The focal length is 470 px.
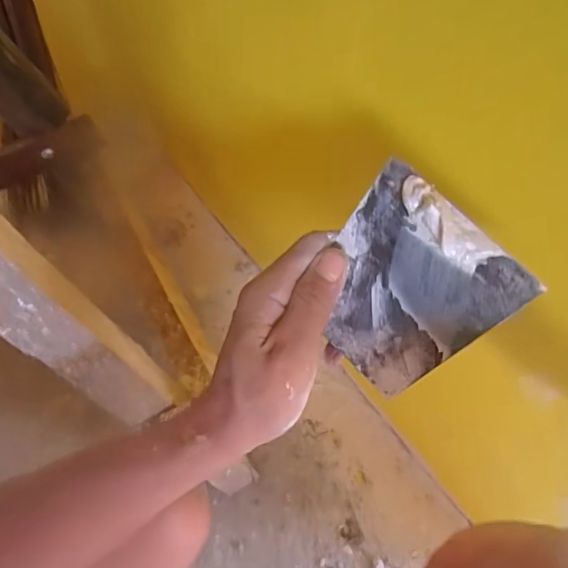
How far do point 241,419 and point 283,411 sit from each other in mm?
22

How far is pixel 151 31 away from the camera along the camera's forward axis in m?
0.795

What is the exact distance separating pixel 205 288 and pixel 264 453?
298 mm

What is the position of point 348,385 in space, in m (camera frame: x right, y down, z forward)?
(0.100, 0.152, 0.713)

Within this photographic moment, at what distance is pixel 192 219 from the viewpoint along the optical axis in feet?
3.125

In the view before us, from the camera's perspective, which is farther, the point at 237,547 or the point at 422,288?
the point at 237,547

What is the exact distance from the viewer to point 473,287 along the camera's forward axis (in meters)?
0.232

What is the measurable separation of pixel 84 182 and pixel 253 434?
62.5cm

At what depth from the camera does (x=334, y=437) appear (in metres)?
0.675

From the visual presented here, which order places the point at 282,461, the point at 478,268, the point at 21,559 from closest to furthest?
the point at 478,268
the point at 21,559
the point at 282,461

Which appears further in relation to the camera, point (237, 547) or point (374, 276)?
point (237, 547)

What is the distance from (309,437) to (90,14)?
82.9 centimetres

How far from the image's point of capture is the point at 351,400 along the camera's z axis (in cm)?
71.2

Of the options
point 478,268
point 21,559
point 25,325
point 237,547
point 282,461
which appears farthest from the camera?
point 282,461

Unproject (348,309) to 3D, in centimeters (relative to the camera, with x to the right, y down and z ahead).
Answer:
(3.6, 1.4, 25.7)

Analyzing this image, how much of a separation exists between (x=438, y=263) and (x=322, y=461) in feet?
1.606

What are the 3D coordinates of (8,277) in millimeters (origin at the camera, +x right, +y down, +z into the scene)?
(-164, -5, 297)

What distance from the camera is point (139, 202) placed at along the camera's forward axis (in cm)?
97.3

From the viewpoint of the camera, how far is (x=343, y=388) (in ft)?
2.350

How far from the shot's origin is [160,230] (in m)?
0.953

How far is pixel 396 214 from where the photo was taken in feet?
0.793

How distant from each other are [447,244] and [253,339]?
10.9 cm

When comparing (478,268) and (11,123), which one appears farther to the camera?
(11,123)
